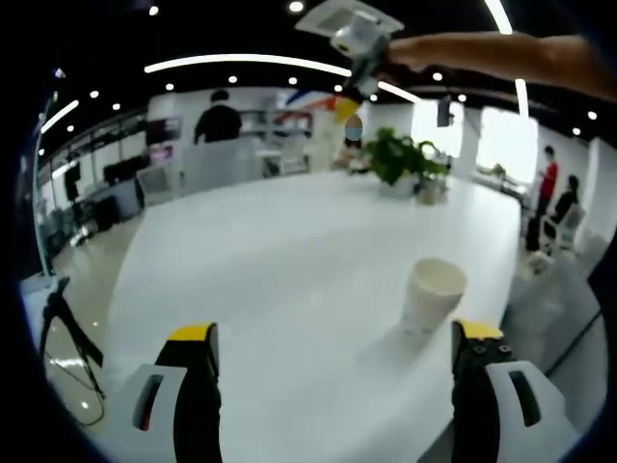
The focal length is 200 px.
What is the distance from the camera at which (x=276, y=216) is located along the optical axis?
62.7 centimetres

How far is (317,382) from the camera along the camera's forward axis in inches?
7.66

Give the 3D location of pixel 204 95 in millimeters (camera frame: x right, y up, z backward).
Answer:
(-2944, 3350, -3296)

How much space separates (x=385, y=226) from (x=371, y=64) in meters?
0.437

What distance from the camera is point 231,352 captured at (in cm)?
21.7

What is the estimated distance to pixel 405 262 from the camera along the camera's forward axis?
0.421m

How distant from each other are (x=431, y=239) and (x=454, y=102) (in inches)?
232.00

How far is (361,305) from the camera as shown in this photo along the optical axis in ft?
1.022

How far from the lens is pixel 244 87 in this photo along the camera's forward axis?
3.787m

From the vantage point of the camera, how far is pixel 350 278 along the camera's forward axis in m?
0.373

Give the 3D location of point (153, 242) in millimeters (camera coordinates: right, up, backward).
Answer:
(-526, -16, -446)

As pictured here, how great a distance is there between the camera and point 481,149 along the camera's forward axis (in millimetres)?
3851

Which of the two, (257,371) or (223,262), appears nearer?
(257,371)

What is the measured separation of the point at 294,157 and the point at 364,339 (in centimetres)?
298.4

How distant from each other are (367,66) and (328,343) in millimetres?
414

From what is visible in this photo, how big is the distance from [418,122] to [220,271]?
648.5cm

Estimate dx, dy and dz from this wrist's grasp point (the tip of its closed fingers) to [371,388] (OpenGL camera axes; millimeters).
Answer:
(51, -124, -63)

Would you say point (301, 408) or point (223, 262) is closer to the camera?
point (301, 408)

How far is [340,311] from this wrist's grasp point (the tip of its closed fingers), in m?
0.187

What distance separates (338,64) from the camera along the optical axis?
3504 mm

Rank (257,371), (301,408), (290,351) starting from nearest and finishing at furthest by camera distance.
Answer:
1. (301,408)
2. (257,371)
3. (290,351)

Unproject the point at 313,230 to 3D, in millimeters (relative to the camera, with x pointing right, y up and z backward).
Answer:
(-42, 19, -549)

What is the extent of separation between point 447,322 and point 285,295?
269 millimetres

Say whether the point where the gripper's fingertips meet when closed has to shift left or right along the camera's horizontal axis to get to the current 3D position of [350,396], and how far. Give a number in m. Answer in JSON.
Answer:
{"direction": "right", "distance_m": 0.026}

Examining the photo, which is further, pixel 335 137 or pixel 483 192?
pixel 483 192

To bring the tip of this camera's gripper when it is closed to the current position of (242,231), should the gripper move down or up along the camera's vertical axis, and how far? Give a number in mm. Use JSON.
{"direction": "up", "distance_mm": 67}

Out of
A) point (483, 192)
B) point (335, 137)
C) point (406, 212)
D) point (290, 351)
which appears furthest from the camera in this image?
point (483, 192)
